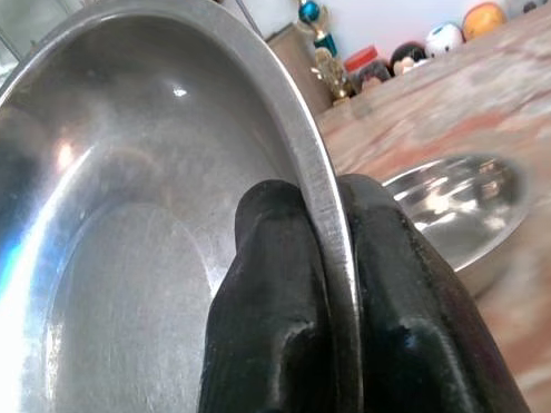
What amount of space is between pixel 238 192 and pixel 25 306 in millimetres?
122

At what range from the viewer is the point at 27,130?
0.17m

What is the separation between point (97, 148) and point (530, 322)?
22.7cm

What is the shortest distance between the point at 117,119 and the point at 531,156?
34.6 centimetres

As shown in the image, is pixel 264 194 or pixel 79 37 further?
pixel 79 37

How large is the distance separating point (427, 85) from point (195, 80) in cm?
72.7

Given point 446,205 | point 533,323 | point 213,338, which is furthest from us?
point 446,205

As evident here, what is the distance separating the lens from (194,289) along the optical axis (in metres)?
0.13

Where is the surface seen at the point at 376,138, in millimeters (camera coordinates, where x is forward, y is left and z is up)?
(686, -155, 103)

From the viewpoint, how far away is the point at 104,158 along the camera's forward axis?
0.557 ft

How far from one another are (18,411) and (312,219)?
0.16 m

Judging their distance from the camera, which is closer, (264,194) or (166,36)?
(264,194)

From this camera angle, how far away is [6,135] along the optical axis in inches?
6.92

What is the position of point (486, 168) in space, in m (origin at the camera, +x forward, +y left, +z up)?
(0.292, -0.138, 0.025)

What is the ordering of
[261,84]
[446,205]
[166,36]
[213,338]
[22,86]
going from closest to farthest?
[213,338], [261,84], [166,36], [22,86], [446,205]

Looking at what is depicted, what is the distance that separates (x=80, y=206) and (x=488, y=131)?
1.391 ft

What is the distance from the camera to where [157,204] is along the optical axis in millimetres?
147

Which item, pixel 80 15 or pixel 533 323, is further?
pixel 533 323

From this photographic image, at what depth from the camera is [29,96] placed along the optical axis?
0.17 meters

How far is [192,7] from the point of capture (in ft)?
0.34

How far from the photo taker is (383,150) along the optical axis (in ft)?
2.03

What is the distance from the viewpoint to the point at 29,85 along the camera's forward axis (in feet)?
0.54

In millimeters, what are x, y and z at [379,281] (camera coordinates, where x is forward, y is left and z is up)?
(61, -14, -10)
